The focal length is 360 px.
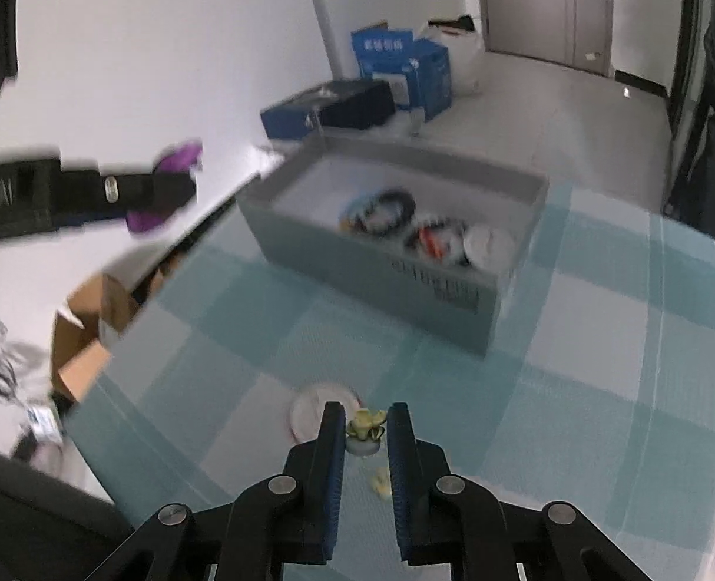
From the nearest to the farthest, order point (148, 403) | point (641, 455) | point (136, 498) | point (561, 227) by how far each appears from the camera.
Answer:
1. point (641, 455)
2. point (136, 498)
3. point (148, 403)
4. point (561, 227)

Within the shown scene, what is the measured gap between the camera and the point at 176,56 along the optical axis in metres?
0.74

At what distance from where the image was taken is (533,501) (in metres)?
0.14

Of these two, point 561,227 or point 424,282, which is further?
point 561,227

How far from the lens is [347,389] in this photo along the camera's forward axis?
7.78 inches

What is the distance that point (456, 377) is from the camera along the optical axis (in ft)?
0.63

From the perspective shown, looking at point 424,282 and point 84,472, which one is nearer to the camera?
point 424,282

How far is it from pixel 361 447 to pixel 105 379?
0.802 feet

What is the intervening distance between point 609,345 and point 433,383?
0.11 metres

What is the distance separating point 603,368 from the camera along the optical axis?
0.17 m

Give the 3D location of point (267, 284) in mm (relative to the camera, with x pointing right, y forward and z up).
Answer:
(-67, 265, 5)

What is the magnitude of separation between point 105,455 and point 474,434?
25.0 cm

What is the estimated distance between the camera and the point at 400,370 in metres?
0.20

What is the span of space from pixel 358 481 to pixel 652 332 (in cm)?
20.1

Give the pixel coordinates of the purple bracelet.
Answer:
(178, 155)

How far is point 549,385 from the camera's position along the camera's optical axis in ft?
0.57

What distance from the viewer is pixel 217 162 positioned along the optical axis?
98.0 cm

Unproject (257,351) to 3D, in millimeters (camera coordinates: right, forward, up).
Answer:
(-65, 229, -39)
